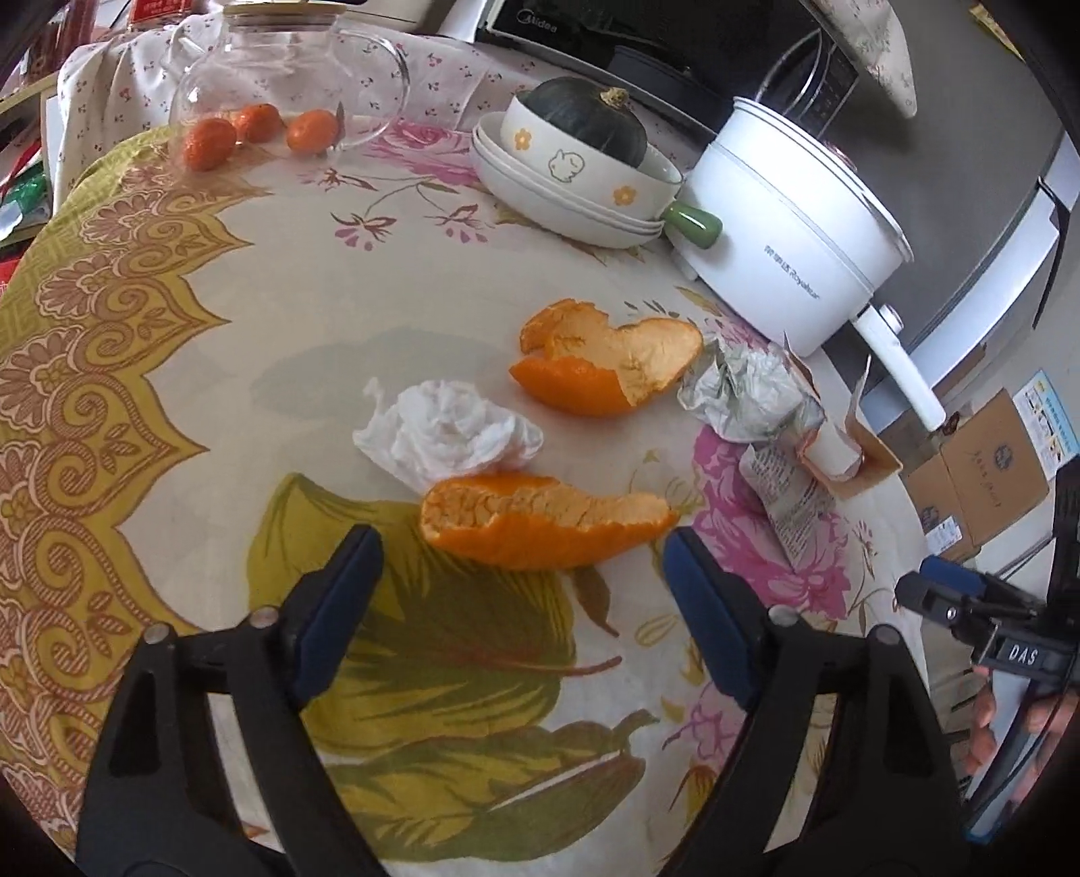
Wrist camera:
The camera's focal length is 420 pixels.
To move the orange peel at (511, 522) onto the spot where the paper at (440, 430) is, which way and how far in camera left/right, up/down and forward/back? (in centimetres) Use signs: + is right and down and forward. [-1.9, -2.4, 0.4]
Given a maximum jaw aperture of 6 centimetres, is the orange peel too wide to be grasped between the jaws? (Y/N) N.
